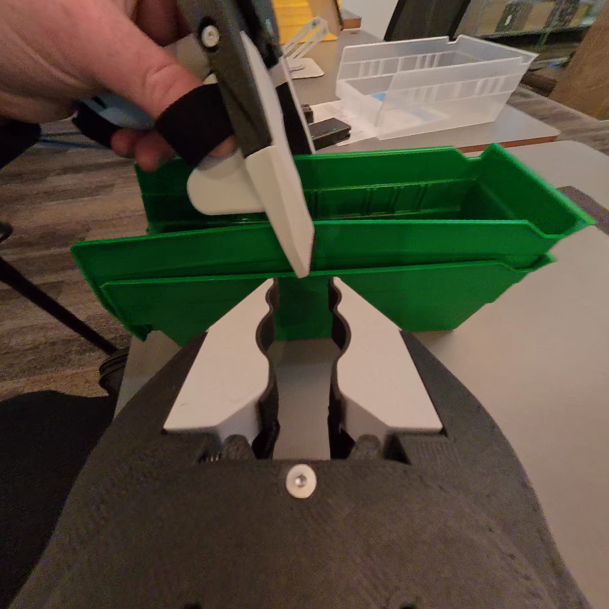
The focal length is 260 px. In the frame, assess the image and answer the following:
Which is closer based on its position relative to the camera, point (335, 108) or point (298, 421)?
point (298, 421)

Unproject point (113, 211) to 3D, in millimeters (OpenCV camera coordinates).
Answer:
(-1164, -566, 1554)

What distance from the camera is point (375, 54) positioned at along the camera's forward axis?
54.6 centimetres

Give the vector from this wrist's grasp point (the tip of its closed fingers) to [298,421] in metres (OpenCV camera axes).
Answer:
(-0.005, 0.108, 0.051)

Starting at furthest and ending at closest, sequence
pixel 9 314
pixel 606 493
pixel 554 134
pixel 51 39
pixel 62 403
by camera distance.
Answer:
pixel 9 314 → pixel 554 134 → pixel 62 403 → pixel 606 493 → pixel 51 39

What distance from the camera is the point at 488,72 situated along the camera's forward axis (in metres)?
0.45

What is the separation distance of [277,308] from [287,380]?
0.388 feet

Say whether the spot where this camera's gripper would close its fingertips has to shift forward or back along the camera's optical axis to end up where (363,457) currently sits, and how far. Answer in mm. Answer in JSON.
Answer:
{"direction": "back", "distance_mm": 96}

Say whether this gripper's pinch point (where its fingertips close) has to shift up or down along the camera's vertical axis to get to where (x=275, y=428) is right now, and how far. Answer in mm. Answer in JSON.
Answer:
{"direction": "down", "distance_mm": 111}

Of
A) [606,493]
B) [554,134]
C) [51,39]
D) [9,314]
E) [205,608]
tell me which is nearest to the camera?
[205,608]

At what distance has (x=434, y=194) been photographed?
221mm

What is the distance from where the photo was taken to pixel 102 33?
0.310ft

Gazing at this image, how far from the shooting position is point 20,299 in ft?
3.79

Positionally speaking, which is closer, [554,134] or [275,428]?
[275,428]

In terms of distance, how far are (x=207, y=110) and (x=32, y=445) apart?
295 mm

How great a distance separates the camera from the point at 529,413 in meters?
0.20

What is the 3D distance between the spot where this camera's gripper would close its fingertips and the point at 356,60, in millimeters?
647

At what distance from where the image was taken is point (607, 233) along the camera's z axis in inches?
12.85

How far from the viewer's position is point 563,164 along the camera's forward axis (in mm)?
433

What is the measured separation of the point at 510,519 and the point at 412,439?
20mm

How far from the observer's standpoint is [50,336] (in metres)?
1.04

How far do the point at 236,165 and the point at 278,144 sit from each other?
0.03 meters

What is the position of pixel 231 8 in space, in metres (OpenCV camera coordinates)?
(-0.026, -0.107, 0.092)

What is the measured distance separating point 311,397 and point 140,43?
0.735 feet

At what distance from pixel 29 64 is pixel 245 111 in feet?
0.28

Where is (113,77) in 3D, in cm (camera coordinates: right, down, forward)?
(-7.6, -9.0, 10.2)
